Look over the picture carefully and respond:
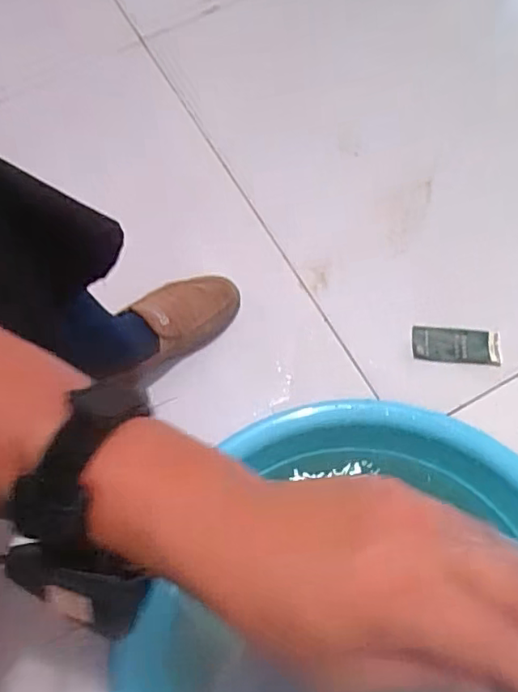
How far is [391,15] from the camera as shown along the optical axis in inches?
46.99

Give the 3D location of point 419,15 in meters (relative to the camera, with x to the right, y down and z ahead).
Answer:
(0.325, -0.661, 1.216)

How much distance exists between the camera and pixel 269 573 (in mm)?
217

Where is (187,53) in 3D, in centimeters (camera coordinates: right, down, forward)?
(-15.6, -63.7, 132.5)

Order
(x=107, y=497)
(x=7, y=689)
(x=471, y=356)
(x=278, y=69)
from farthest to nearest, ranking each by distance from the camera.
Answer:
(x=278, y=69), (x=471, y=356), (x=7, y=689), (x=107, y=497)

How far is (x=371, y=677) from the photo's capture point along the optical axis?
0.215 meters

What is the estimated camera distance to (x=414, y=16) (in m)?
1.208

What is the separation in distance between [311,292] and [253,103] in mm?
668

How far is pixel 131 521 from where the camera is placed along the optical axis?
23.3 cm

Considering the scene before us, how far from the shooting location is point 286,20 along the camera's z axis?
1.118 meters

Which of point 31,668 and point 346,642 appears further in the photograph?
point 31,668

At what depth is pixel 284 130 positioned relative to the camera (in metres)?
1.410

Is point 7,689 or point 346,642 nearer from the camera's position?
point 346,642

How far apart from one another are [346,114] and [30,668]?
46.84 inches

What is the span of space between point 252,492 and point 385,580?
0.229ft

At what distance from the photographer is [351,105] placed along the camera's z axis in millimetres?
1297

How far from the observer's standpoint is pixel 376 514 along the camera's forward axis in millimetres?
222

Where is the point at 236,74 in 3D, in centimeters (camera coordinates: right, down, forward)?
(-4.4, -55.1, 123.2)

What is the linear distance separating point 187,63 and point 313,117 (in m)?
0.305

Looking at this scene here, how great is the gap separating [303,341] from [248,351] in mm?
93

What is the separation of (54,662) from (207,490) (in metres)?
0.546

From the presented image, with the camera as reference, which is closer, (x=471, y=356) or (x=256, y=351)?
(x=471, y=356)

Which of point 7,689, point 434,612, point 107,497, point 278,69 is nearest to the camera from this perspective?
point 434,612
